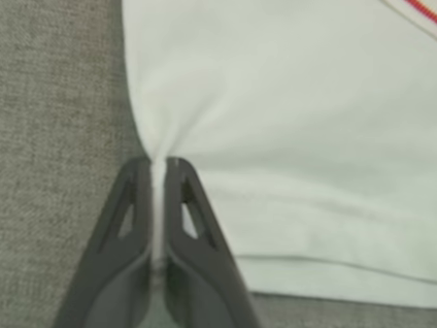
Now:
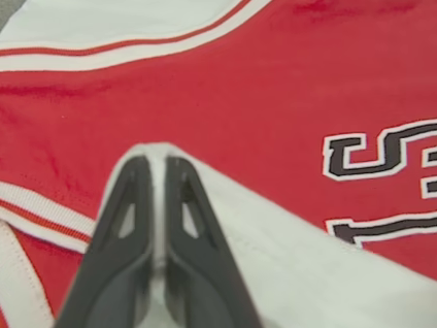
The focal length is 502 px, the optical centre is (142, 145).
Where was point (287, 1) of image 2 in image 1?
out of view
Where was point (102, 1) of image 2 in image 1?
out of view
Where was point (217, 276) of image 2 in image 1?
on the gripper
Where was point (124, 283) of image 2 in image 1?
on the gripper
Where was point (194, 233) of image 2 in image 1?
on the gripper
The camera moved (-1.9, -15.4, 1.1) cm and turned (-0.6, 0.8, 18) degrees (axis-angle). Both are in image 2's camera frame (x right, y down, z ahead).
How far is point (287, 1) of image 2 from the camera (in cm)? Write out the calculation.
Same point in image 1: out of view, so can't triangulate
Depth ≈ 24.9 cm
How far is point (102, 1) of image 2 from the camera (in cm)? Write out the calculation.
Same point in image 1: out of view, so can't triangulate
Depth ≈ 26.1 cm
